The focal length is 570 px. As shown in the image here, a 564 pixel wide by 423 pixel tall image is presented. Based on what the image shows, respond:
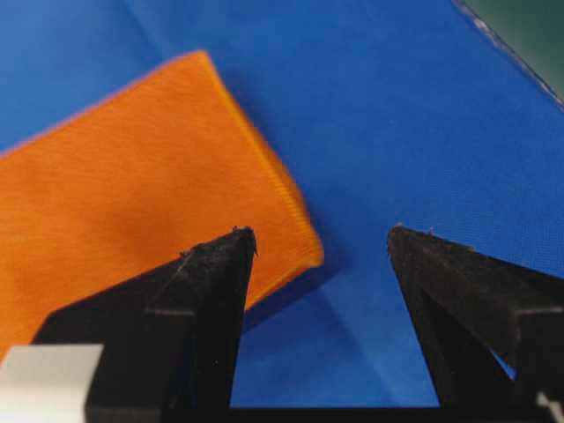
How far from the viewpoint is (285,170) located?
0.299 meters

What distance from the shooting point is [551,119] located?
11.88 inches

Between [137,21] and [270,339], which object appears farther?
[137,21]

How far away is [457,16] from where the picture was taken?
336mm

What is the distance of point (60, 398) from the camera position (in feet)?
0.231

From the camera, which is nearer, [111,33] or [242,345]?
[242,345]

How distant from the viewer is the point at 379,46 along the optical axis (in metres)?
0.332

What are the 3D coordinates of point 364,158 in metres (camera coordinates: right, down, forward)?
(0.045, -0.032, 0.299)

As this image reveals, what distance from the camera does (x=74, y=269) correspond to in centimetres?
27.8

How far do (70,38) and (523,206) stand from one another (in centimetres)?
27.9

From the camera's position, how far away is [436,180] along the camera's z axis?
29.1 centimetres

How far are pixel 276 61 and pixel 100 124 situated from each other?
10.6 cm

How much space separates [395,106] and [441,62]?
0.041m

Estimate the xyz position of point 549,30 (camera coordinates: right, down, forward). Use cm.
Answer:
(15.5, -10.9, 32.8)

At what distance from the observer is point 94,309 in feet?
0.306

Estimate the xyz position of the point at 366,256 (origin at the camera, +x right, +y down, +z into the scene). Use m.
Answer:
(0.042, 0.018, 0.275)

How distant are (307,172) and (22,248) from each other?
0.483ft

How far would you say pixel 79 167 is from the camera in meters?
0.303

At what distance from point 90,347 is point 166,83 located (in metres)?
0.262

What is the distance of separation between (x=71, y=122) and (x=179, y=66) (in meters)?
0.067
